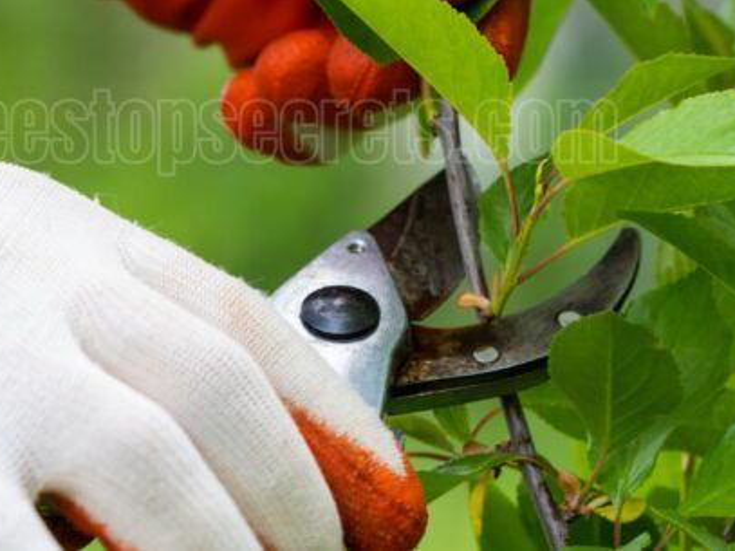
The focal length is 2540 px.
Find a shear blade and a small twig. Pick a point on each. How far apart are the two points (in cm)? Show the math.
Shear blade: pixel (508, 340), depth ≈ 55.3 cm
Small twig: pixel (461, 196), depth ≈ 56.4 cm
Difference in the image plane ≈ 3.3 cm
Depth difference = 56.4 - 55.3 = 1.1 cm
Distance = √(difference in the image plane² + depth difference²) = √(3.3² + 1.1²) = 3.5 cm
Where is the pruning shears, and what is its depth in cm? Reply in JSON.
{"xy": [410, 289], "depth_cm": 59.1}
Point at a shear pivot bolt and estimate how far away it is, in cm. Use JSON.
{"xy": [340, 313], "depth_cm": 56.8}
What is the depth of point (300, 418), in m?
0.529
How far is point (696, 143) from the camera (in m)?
0.476
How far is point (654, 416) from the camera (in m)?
0.524
